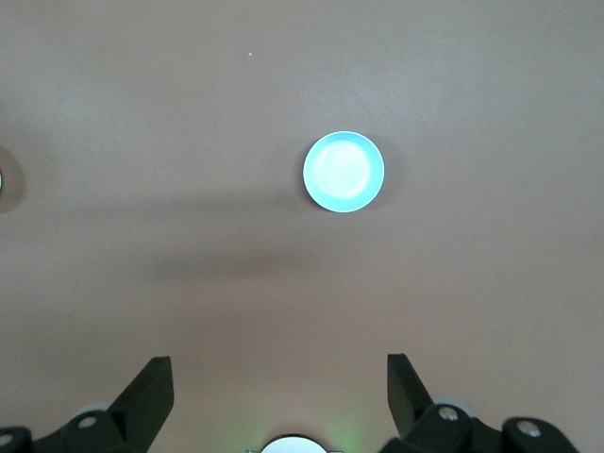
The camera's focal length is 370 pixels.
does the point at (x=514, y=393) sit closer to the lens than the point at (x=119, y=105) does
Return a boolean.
false
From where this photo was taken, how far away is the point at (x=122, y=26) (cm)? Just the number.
55.3
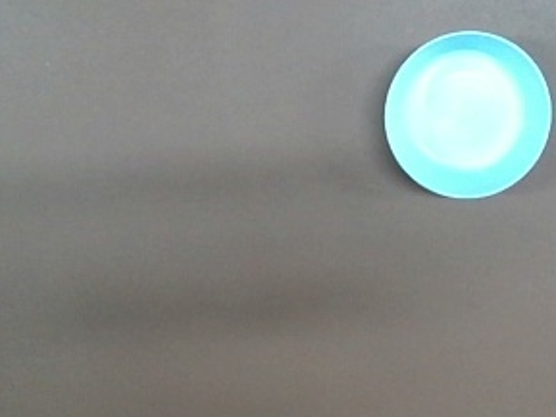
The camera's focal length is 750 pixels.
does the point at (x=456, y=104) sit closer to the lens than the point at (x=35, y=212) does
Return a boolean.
true
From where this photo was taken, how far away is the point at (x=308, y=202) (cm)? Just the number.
60.9
